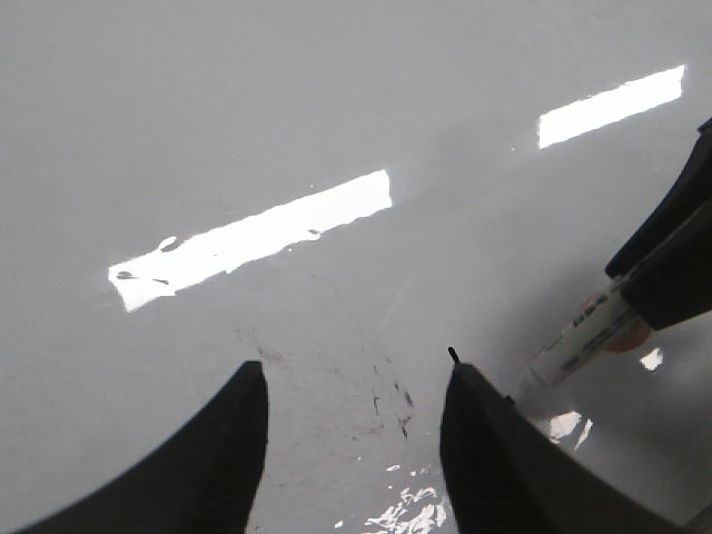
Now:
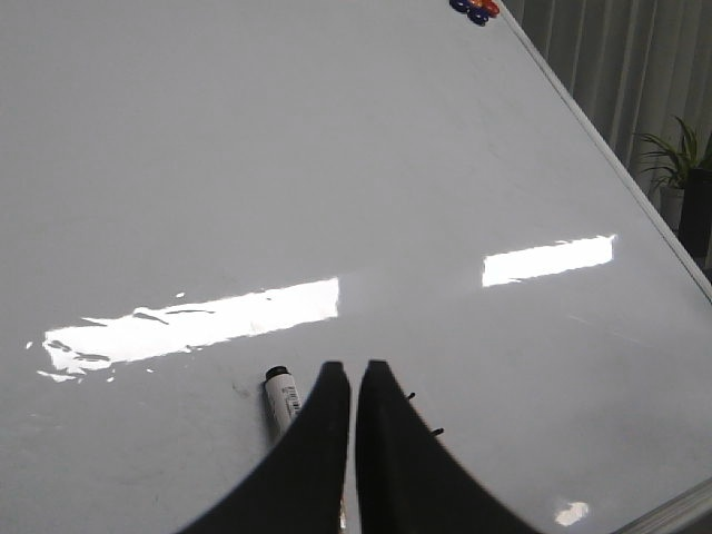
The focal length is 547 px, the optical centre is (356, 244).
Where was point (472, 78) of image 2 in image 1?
out of view
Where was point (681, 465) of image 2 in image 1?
out of view
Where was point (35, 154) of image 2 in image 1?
out of view
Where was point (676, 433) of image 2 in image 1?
out of view
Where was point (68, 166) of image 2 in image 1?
out of view
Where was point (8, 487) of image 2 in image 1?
out of view
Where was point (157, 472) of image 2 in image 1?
hidden
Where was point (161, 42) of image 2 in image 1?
out of view
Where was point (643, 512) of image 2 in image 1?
out of view
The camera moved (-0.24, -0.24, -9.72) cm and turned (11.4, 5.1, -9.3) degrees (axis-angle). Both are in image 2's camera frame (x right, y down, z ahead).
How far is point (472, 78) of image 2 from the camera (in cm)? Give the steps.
Same point in image 1: out of view, so can't triangulate
Depth ≈ 61.7 cm
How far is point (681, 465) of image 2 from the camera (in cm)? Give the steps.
Same point in image 1: out of view, so can't triangulate
Depth ≈ 42.9 cm
